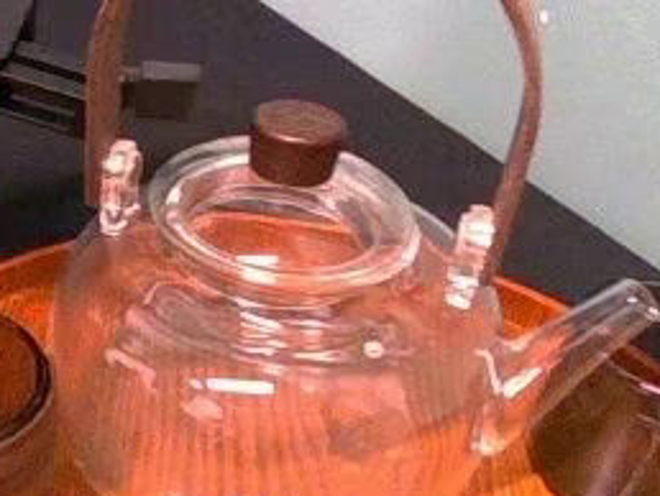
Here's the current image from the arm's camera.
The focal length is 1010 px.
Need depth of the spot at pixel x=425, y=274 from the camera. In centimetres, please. It's roughly 29.8 centimetres from the lens.
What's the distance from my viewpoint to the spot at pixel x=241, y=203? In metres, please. About 0.293 metres.
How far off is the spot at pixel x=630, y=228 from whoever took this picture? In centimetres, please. Maybe 52.6 centimetres.
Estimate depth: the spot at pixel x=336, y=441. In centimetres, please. Approximately 27.7 centimetres.
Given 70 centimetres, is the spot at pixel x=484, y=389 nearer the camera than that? Yes.
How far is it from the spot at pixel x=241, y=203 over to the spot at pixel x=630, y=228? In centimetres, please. That's roughly 28.9 centimetres.
